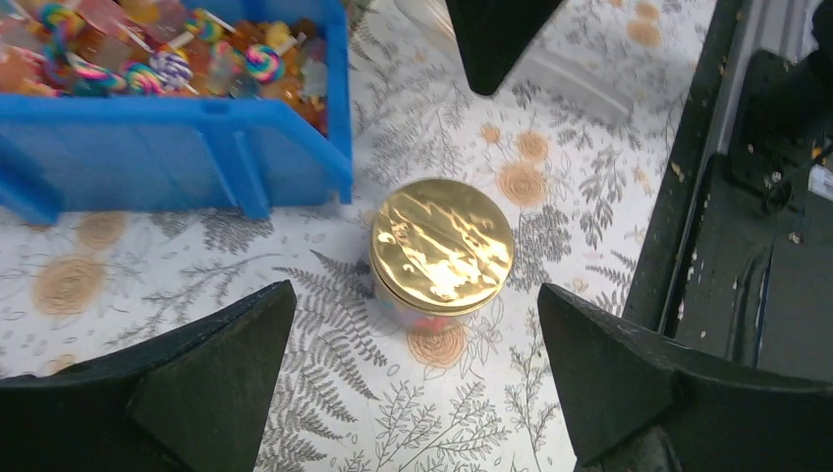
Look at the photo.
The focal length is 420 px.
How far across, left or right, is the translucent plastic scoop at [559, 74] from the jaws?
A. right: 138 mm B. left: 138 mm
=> A.
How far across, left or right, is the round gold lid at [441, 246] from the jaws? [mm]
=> Right: 15 mm.
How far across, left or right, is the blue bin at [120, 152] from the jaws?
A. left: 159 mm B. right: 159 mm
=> A.
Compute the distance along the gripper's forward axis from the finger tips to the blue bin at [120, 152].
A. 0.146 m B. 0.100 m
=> B.
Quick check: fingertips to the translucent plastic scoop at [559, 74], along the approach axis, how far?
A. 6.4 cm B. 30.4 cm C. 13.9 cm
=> B.
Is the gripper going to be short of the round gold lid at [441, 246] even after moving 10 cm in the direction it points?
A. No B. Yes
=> A.
